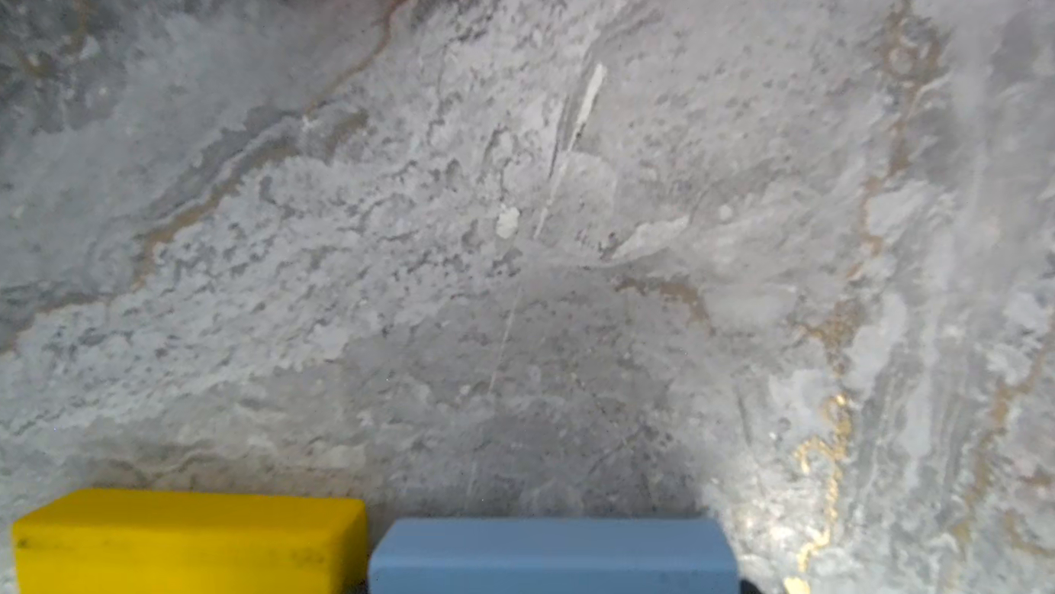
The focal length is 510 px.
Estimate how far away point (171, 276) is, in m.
0.10
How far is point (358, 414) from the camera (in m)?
0.10
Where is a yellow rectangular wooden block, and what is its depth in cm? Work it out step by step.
Location: (167, 586)
Edges: (18, 580), (343, 593)
Apparent size = sqrt((343 - 18)**2 + (593 - 580)**2) = 325 px
True size ~ 5.9 cm
Distance from the camera = focal length * true size / apparent size = 510 * 5.9 / 325 = 9.3 cm
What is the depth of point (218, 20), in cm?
9.1
